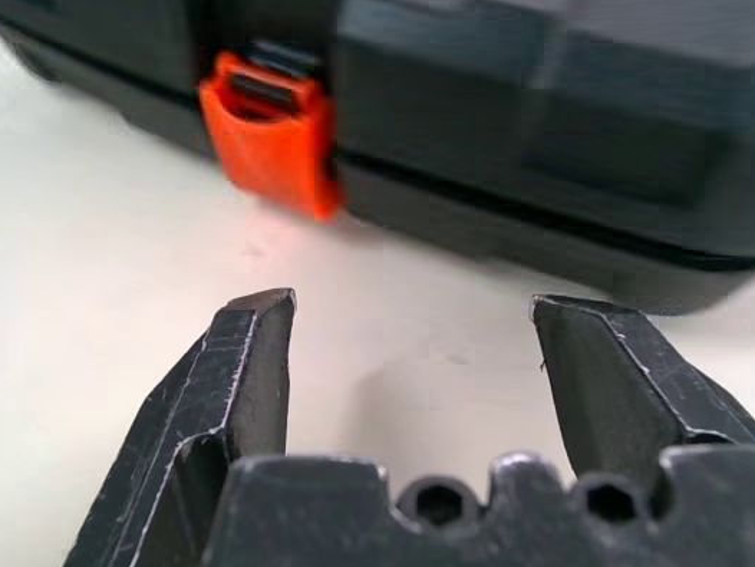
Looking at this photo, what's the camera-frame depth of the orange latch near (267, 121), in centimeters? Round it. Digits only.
12
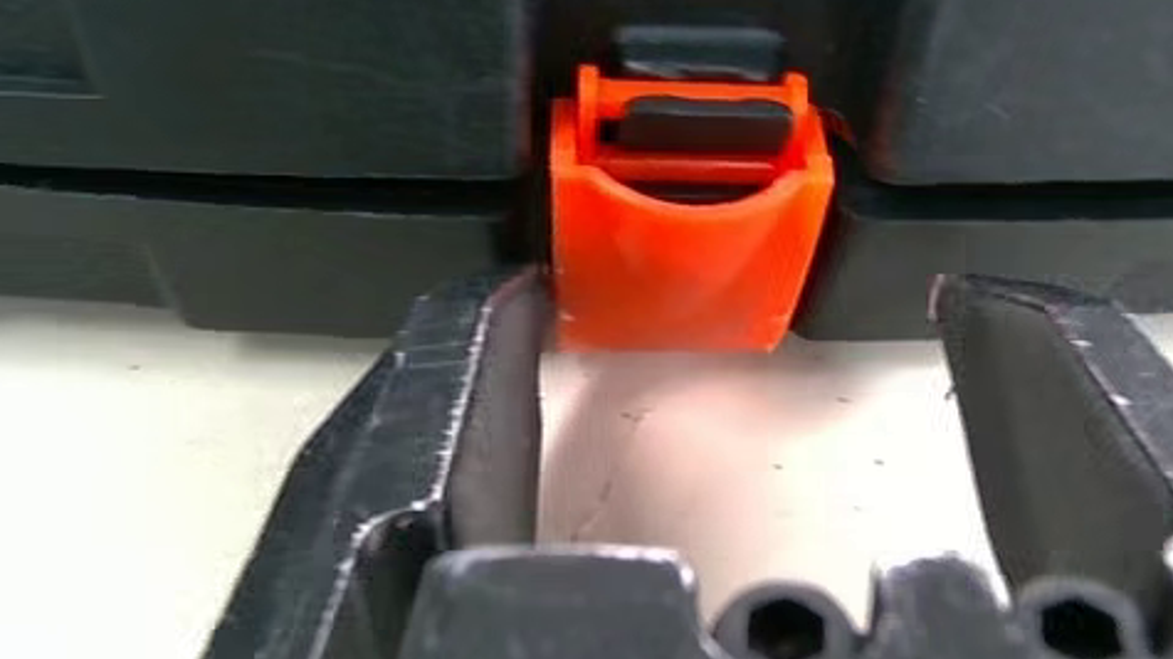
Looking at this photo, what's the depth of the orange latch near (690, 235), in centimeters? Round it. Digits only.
9
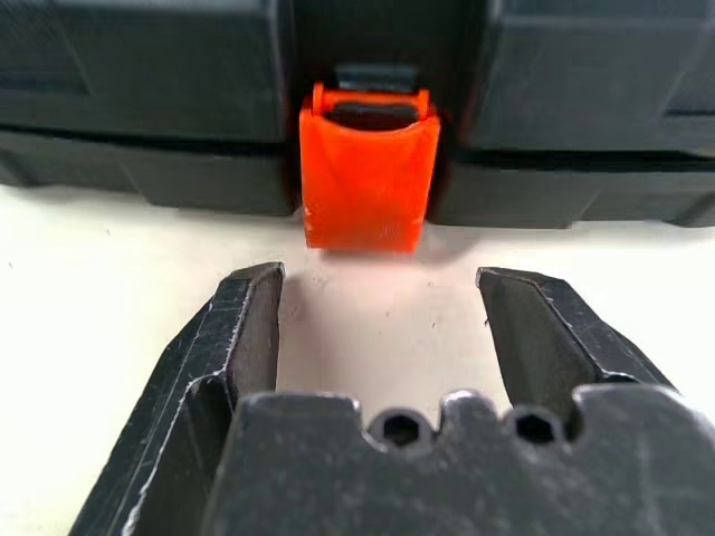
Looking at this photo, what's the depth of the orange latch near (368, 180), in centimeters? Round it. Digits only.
9
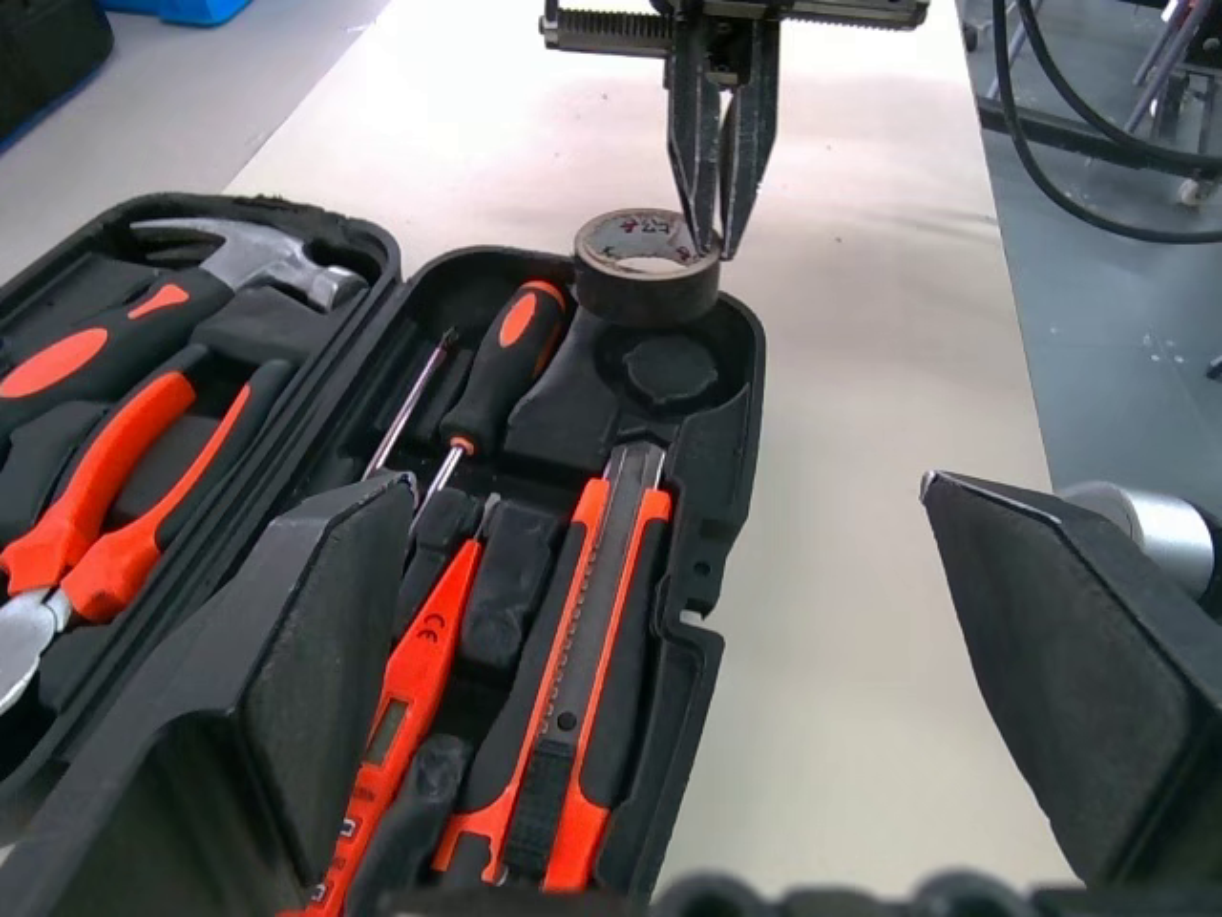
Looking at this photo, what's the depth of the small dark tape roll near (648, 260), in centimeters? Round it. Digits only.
28
